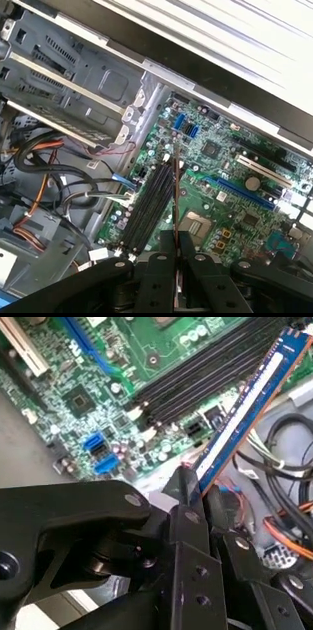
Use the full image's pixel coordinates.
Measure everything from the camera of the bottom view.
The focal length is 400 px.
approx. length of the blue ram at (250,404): 6.4 cm
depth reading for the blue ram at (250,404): 14.4 cm
